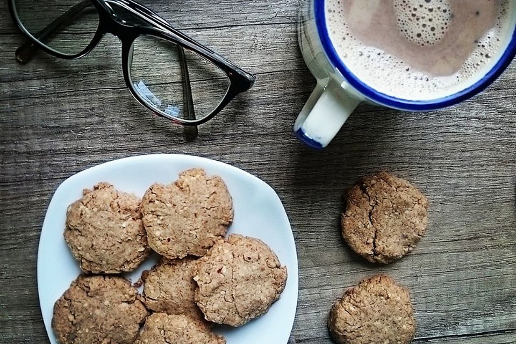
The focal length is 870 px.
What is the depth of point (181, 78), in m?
0.470
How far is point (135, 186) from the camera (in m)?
0.465
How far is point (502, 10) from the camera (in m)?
0.408
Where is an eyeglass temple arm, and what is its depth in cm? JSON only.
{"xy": [187, 97], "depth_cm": 47.0}
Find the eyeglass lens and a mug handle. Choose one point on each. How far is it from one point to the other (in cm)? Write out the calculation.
Eyeglass lens: at (175, 79), depth ≈ 47.0 cm
Mug handle: at (324, 114), depth ≈ 39.8 cm
Difference in the image plane ≈ 7.9 cm
Depth difference = 47.0 - 39.8 = 7.2 cm
Straight-line distance = √(difference in the image plane² + depth difference²) = √(7.9² + 7.2²) = 10.7 cm
